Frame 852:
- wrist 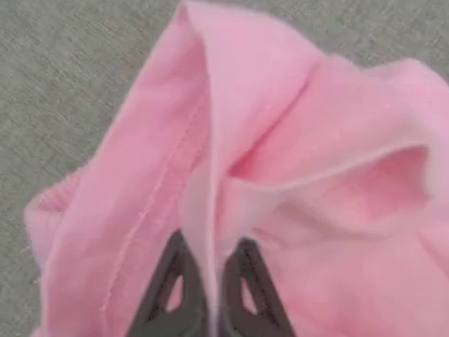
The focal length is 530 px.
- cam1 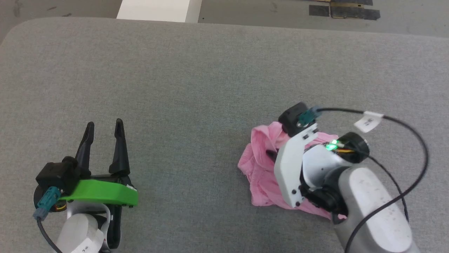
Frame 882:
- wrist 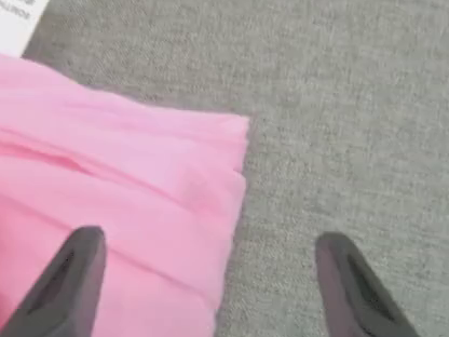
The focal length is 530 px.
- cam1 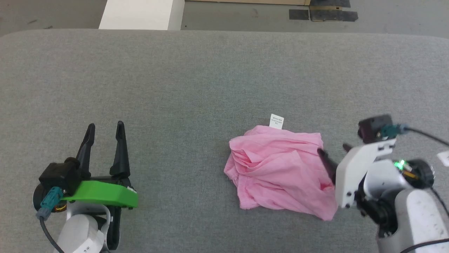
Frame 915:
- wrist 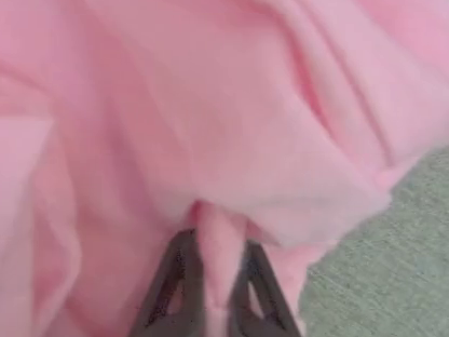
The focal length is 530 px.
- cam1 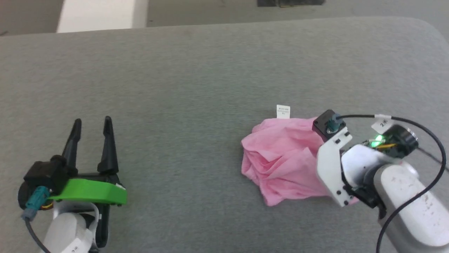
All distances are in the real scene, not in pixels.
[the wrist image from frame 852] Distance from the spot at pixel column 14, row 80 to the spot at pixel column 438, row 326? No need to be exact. About 153 mm
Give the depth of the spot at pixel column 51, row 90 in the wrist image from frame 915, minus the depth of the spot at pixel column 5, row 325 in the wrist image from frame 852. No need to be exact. -53 mm
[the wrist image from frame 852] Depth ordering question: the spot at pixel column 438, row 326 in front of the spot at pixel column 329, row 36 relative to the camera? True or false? True
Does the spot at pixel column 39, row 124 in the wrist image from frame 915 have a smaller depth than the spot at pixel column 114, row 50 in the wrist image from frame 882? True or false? True
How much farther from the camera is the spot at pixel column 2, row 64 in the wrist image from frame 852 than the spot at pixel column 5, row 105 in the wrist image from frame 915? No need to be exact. 78 mm
